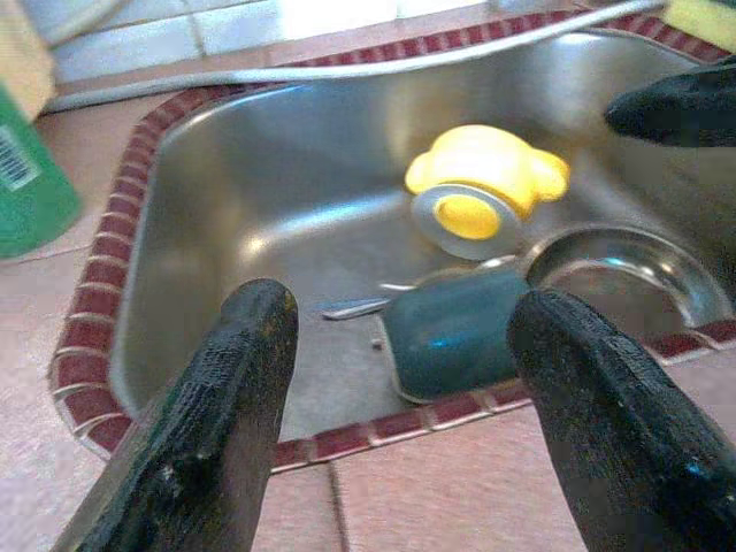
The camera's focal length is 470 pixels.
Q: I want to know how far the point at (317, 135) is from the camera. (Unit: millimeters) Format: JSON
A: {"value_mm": 405}
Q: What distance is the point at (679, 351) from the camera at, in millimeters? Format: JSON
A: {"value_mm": 152}
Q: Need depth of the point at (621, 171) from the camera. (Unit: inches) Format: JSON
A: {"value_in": 16.4}
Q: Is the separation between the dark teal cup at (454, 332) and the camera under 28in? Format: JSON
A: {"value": true}
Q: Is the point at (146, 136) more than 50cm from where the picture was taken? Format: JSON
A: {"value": false}
